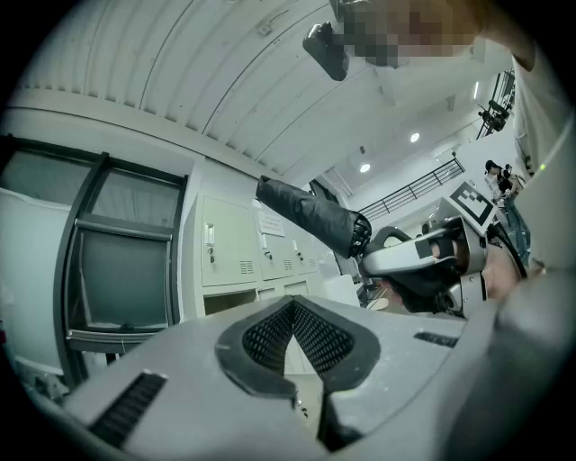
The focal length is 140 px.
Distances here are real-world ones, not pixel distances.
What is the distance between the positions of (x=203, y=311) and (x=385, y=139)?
6.05m

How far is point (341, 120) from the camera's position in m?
1.29

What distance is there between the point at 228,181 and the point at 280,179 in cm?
83.1

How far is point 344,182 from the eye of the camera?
5.46 meters

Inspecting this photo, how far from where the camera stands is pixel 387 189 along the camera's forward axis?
5.01 metres

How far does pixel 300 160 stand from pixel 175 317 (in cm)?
221.5

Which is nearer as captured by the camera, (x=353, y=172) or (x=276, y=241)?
(x=276, y=241)

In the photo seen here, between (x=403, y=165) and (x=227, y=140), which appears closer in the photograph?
(x=227, y=140)

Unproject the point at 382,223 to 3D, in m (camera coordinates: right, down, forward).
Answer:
(4.092, -0.230, 5.285)

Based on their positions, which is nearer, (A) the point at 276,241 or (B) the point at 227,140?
(A) the point at 276,241

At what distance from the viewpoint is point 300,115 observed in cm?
123.4

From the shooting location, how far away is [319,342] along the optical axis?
0.07m

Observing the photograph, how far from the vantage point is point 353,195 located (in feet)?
19.85

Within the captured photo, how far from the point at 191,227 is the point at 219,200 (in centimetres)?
19.3

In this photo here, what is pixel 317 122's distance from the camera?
51.81 inches

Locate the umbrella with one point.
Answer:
(310, 212)

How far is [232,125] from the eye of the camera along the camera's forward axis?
3.854 ft

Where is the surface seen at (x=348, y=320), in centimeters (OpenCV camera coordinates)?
(3.2, 4.9, 6.1)
